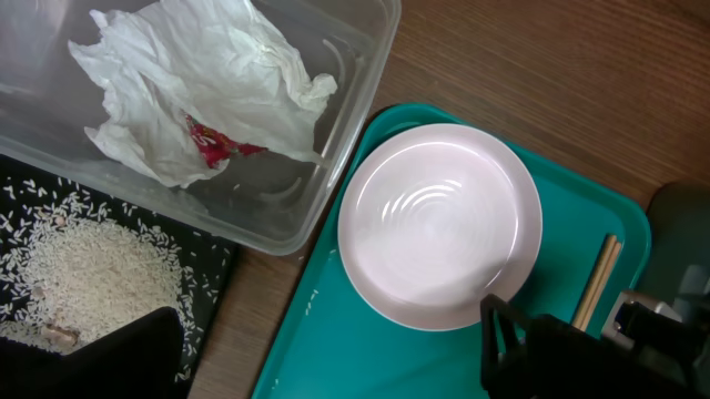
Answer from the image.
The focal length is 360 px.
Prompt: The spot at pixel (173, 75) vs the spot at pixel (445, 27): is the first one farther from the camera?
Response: No.

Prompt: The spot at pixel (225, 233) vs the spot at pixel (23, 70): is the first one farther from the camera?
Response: No.

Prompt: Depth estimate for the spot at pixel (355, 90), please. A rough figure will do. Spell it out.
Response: Thirty-two centimetres.

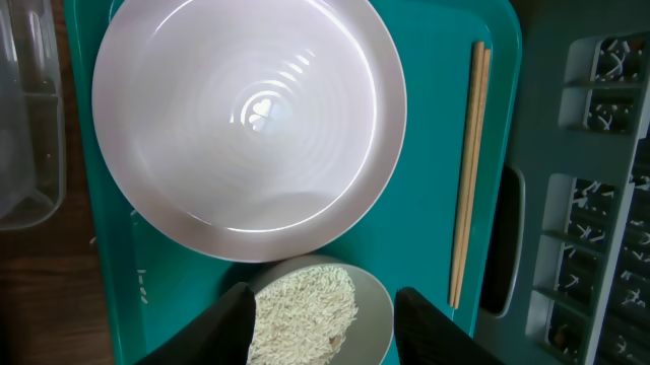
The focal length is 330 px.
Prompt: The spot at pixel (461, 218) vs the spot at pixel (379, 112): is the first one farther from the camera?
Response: Yes.

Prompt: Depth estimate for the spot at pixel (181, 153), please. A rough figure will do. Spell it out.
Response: Twenty centimetres.

